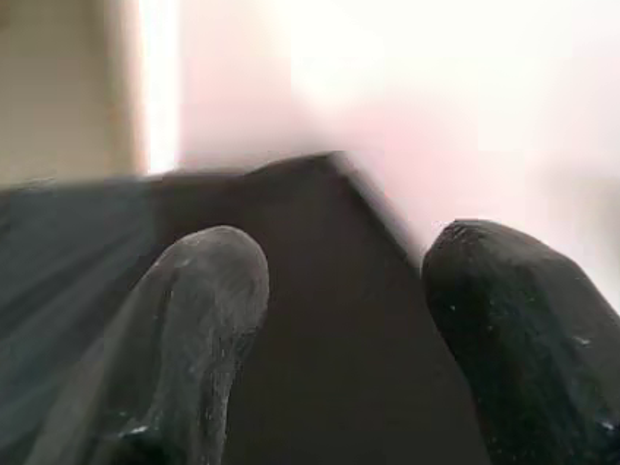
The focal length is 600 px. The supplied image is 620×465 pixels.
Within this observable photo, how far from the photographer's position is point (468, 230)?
9.4 cm

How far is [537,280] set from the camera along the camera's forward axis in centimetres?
7.5

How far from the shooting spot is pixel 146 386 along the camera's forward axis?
0.200 ft

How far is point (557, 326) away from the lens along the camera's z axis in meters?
0.068

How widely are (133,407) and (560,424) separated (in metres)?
0.044

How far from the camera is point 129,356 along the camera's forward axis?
0.063 meters

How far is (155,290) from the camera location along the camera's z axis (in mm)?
72

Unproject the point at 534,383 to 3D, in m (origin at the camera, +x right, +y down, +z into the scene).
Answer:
(0.025, 0.017, 0.068)

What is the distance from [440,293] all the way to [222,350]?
0.039 metres

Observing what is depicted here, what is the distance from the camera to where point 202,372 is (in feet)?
0.217

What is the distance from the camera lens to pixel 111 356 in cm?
6.3

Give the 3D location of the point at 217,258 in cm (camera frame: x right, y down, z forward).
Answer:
(-1.3, 0.4, 8.3)

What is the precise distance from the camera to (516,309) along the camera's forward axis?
0.074 meters

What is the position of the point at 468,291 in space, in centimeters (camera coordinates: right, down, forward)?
(2.2, 0.8, 8.5)

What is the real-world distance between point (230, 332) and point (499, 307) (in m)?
0.034
